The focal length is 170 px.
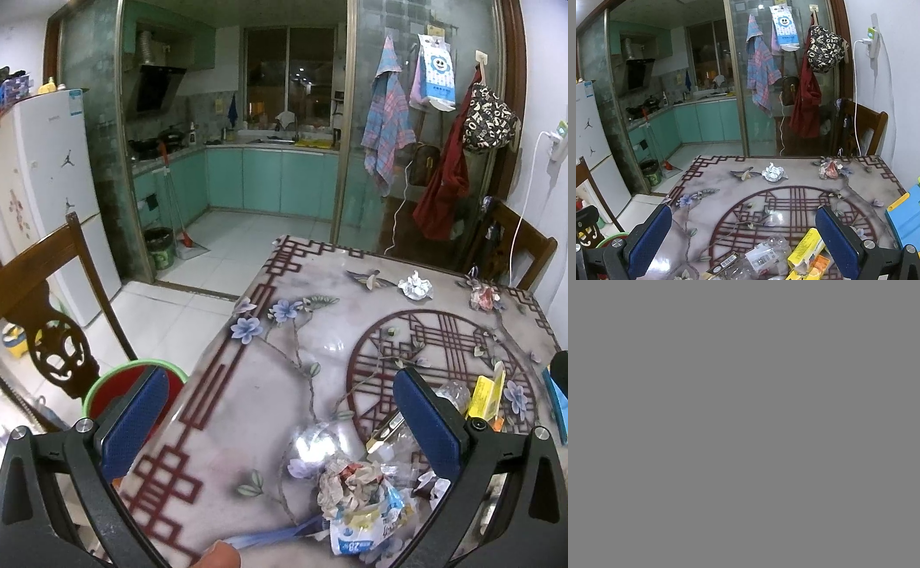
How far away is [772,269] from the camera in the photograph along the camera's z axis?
0.291m

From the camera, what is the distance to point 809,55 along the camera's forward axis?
0.831 m

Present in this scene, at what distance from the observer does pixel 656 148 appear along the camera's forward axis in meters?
2.192

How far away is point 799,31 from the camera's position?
36.48 inches

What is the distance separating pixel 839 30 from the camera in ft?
2.723

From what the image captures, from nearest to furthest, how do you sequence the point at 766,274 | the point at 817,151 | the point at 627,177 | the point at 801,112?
the point at 766,274, the point at 801,112, the point at 817,151, the point at 627,177

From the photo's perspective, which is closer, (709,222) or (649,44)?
(709,222)

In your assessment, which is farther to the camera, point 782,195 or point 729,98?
point 729,98

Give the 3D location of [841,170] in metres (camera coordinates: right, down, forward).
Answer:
(0.364, 0.112, 0.597)

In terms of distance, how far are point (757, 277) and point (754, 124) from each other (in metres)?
1.068

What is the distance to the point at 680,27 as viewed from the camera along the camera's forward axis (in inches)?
105.61

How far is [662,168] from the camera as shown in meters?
2.075

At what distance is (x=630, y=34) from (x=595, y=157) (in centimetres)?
186.8

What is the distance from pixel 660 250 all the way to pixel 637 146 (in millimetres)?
1953

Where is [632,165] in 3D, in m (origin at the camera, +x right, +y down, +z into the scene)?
(-1.282, 0.260, 1.606)

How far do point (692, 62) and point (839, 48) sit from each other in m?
2.879

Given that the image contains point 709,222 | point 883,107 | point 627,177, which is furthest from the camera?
point 627,177

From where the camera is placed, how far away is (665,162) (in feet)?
6.911

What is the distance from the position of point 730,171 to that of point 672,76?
10.199 ft

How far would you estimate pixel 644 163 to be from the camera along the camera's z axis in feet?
6.256

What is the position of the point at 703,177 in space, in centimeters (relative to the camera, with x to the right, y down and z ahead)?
(-17.4, 14.5, 64.9)

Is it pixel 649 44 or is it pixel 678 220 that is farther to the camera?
pixel 649 44

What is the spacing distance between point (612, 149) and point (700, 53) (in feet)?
7.584
